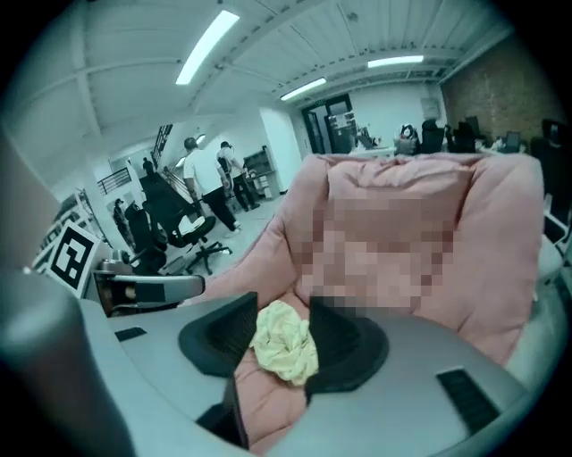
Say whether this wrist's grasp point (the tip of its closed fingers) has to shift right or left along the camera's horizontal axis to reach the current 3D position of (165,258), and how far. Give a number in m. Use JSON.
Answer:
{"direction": "left", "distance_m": 1.404}

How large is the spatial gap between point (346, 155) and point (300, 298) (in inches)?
20.31

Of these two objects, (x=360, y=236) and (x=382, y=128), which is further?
(x=382, y=128)

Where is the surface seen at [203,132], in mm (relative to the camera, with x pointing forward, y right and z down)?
(3700, -2839, -3259)

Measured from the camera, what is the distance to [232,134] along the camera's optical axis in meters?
3.363

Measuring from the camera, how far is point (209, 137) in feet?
12.563

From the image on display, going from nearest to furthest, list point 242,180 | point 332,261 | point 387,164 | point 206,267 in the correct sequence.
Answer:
1. point 387,164
2. point 332,261
3. point 206,267
4. point 242,180

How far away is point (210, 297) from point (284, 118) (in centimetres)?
460.3

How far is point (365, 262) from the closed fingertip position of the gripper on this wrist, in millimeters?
305

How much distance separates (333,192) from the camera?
0.385 meters

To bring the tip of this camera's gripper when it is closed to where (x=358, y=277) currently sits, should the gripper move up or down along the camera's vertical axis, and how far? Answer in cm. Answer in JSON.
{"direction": "down", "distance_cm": 8.5}

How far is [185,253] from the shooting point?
6.761 feet

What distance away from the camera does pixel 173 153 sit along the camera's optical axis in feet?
12.777

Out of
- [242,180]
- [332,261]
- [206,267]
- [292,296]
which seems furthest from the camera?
[242,180]

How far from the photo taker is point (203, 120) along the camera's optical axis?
2804 mm

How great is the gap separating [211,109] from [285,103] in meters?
2.271

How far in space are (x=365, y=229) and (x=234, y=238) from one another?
2.052m

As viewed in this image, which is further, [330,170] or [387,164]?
[330,170]

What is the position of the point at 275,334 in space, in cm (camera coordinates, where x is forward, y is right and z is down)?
(32.1, -2.7, 30.4)

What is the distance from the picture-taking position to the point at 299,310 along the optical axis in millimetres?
417

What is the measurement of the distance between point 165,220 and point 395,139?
454.4 cm

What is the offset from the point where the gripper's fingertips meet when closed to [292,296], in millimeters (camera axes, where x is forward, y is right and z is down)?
(352, 34, 203)

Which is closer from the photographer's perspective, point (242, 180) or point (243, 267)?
point (243, 267)

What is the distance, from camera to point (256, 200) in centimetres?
356.2

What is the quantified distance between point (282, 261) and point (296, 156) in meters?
4.178

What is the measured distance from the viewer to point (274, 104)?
305.2 cm

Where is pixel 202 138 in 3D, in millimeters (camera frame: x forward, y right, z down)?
(3550, -2705, -2867)
